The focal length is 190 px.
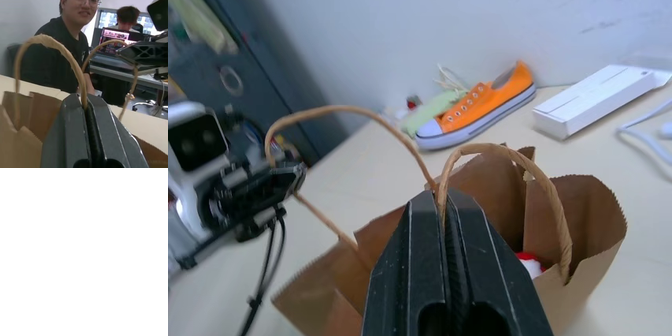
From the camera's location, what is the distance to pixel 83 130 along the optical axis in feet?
0.214

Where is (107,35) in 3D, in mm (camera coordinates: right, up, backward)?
(165, 356, -1437)

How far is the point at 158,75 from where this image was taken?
0.905 ft

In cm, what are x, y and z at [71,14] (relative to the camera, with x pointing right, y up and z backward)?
(-5.8, 31.3, -87.5)

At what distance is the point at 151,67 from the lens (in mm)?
270

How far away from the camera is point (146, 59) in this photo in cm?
25.8

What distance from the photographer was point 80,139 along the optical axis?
0.062m

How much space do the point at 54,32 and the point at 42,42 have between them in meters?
0.830

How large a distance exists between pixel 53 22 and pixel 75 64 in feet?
2.900

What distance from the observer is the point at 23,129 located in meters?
0.152

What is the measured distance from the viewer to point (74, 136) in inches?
2.45

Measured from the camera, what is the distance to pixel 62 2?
0.877 metres

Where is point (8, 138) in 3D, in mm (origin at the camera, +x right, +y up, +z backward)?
(-72, -52, -177)

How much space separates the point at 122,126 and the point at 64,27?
0.890 m

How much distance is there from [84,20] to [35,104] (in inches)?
28.50

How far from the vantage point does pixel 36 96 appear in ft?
0.799
